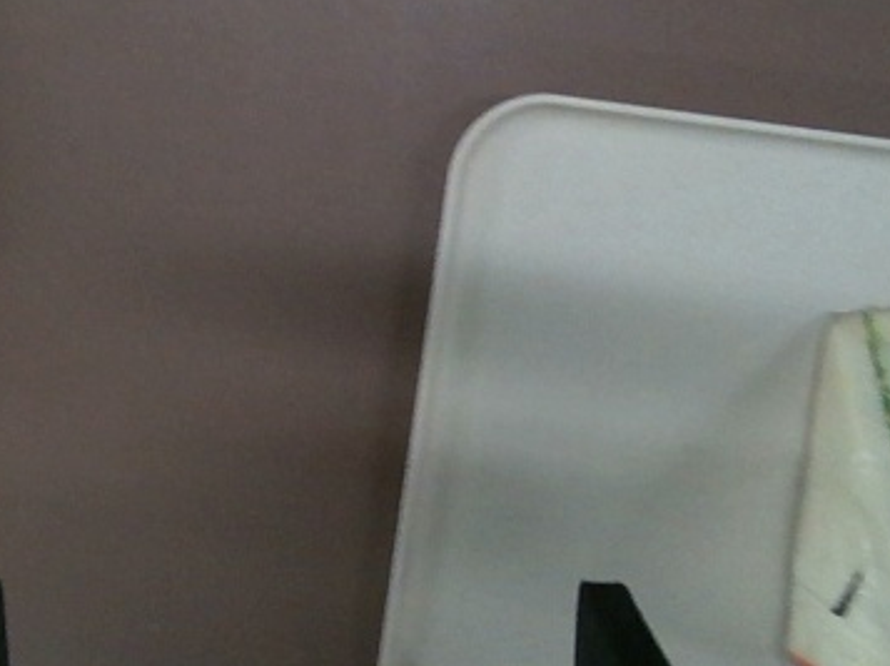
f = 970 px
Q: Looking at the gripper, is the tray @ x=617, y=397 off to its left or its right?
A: right
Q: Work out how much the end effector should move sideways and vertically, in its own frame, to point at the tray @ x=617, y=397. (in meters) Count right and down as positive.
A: 0.108, 0.026
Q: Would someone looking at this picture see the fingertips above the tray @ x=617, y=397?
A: no
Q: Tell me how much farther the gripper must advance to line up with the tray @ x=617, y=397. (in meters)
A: 0.205
